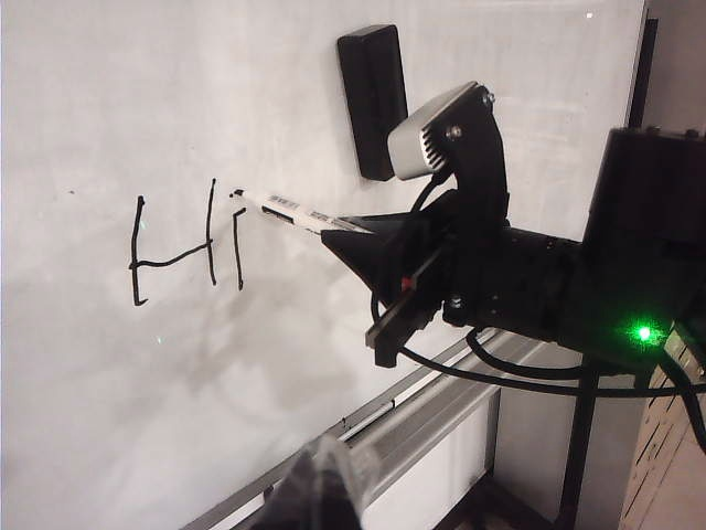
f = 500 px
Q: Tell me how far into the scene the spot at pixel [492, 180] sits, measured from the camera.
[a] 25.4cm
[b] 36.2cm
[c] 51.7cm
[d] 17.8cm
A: a
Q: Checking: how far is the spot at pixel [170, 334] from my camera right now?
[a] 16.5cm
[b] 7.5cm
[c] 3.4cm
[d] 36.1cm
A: d
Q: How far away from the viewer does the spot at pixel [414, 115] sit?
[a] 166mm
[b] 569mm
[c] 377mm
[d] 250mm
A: d
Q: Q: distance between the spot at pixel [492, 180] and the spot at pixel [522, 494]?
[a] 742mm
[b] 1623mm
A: b
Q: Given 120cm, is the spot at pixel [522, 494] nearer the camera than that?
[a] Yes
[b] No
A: b
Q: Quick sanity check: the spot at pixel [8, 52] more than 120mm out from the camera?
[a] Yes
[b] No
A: a
